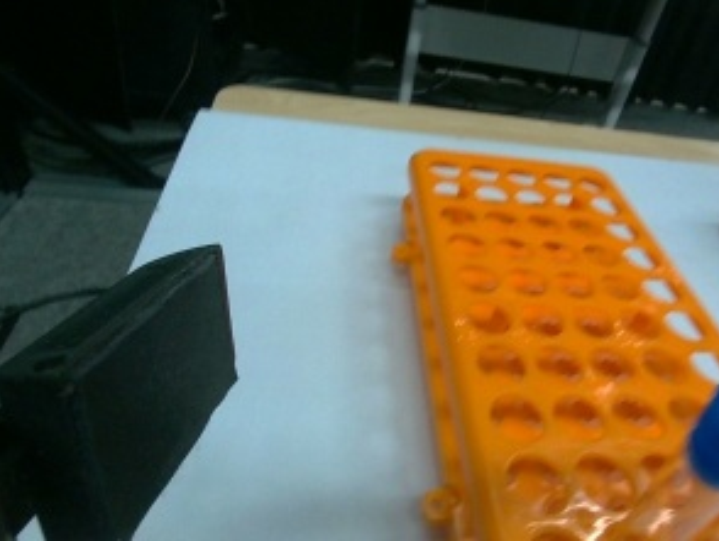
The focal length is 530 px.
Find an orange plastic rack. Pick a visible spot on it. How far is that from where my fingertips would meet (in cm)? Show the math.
Where the fingertips would meet: at (480, 283), depth: about 11.4 cm
Orange plastic rack: at (573, 341), depth: about 20.7 cm
Ahead = object depth - fingertip depth = 20.7 - 11.4 = 9.3 cm
Right of the fingertips: about 4.4 cm
Down from the fingertips: about 2.9 cm
Total distance = sqrt(ahead^2 + right^2 + down^2) = sqrt(9.3^2 + 4.4^2 + 2.9^2) = 10.7 cm
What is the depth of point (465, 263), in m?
0.232
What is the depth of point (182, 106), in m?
1.417
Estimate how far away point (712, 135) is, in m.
2.317
